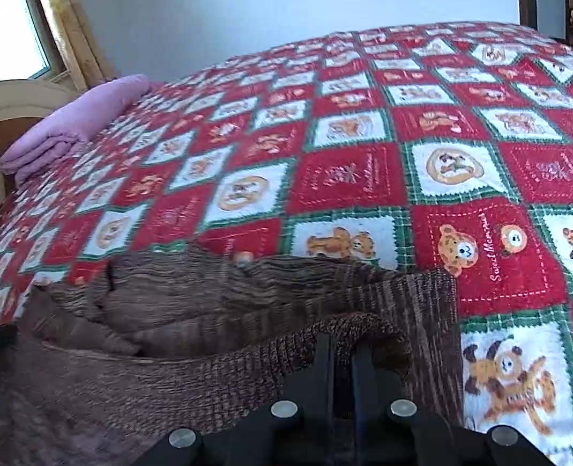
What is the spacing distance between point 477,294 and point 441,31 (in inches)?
32.59

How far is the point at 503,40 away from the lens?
20.38 inches

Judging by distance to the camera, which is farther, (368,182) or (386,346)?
(368,182)

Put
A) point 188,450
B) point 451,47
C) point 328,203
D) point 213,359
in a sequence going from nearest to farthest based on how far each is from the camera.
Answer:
point 188,450 → point 213,359 → point 328,203 → point 451,47

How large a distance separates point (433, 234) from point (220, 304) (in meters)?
0.149

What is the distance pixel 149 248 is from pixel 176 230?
1.28 inches

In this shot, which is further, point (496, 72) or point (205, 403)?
point (496, 72)

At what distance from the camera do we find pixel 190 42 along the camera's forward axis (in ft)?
5.545

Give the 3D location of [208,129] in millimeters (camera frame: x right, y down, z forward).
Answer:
(-127, -165, 500)

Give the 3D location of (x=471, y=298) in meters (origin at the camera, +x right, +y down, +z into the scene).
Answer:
(0.107, 0.037, 0.167)

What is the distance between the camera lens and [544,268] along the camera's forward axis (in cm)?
15.4

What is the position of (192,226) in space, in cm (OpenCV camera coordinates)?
(-9.0, -0.7, 30.5)

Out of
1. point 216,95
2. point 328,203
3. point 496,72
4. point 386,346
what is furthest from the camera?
point 216,95

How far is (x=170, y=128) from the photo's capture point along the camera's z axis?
0.589 m

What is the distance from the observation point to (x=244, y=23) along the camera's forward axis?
161.5 centimetres

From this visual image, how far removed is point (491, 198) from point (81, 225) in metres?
0.491

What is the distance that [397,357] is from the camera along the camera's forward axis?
13.1cm

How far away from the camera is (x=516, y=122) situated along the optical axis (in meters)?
0.274

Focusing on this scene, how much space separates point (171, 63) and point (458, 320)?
212.8 cm

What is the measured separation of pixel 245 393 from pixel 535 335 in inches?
6.13

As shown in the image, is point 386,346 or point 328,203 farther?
point 328,203

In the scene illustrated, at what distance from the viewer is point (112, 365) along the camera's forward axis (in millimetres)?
187

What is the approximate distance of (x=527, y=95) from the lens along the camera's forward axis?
12.49 inches
